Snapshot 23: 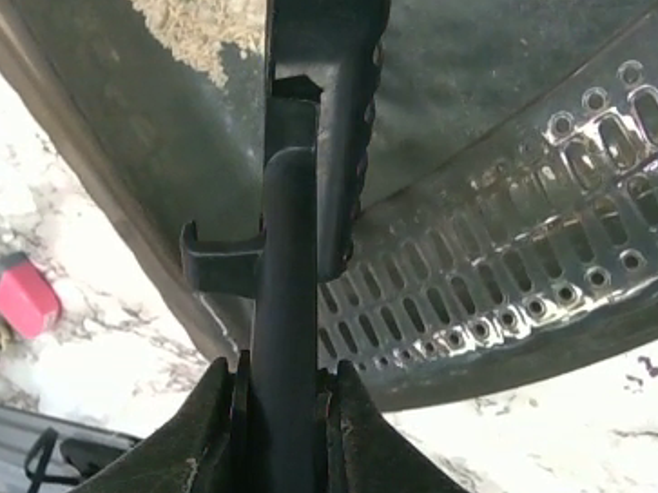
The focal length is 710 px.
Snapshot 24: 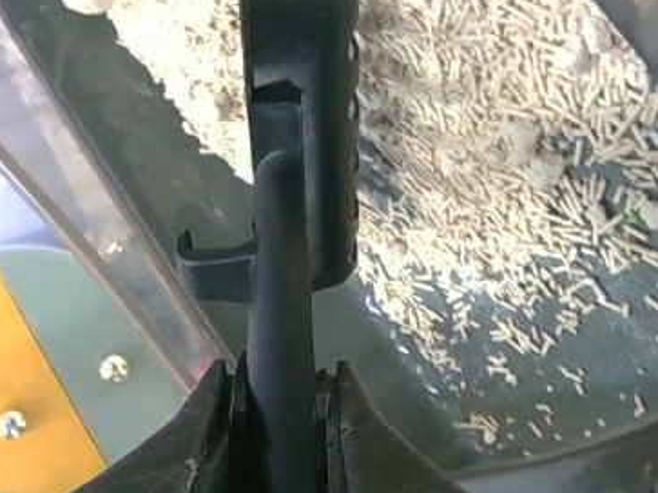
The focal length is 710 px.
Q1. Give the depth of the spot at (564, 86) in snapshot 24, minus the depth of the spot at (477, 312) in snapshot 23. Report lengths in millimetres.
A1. -46

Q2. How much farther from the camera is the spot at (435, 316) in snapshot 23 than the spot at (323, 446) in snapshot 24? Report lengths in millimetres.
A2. 113

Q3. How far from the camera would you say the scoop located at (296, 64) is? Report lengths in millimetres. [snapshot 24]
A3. 157

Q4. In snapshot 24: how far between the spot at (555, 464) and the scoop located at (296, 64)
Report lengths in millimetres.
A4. 98

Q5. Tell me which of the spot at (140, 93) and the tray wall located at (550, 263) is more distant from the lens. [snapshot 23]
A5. spot at (140, 93)

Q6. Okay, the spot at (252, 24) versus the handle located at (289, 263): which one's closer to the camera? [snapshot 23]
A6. handle located at (289, 263)

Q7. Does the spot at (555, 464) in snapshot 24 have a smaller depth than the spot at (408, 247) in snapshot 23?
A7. Yes

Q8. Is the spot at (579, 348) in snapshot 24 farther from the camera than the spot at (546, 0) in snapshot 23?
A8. No

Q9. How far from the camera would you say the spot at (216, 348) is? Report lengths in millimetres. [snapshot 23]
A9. 277

